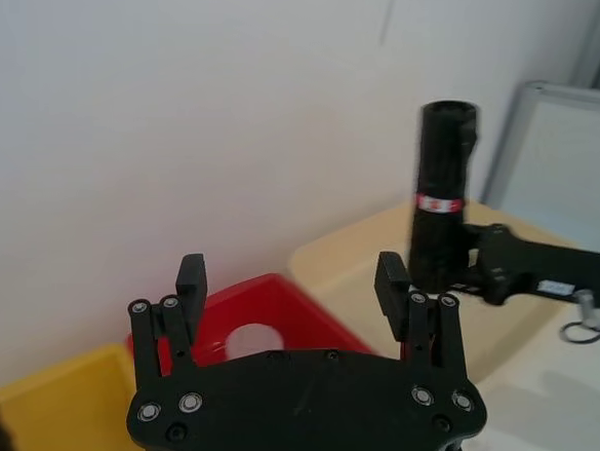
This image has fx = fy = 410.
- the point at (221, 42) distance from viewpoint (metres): 0.371
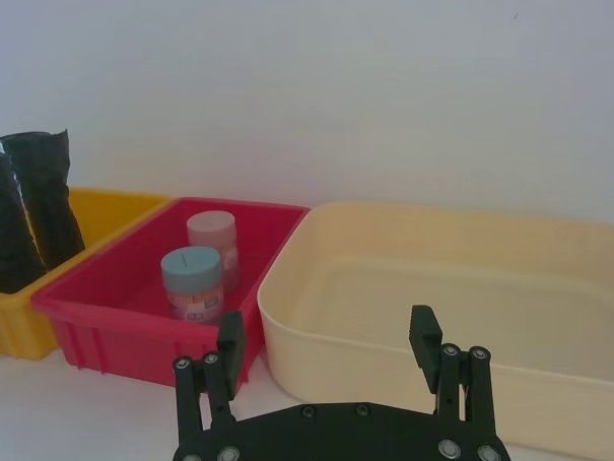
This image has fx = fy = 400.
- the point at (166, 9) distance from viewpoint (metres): 0.496
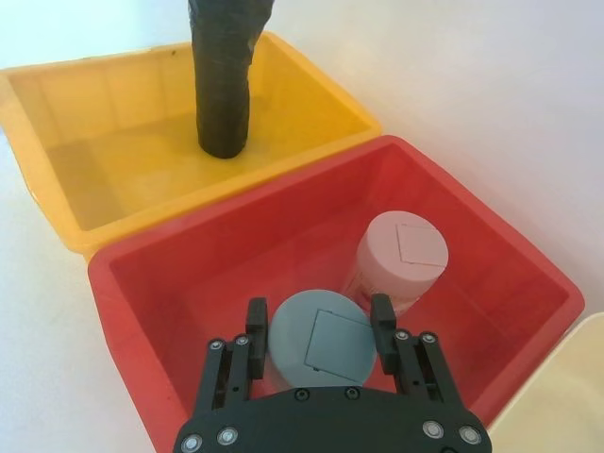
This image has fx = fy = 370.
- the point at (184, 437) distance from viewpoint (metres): 0.094
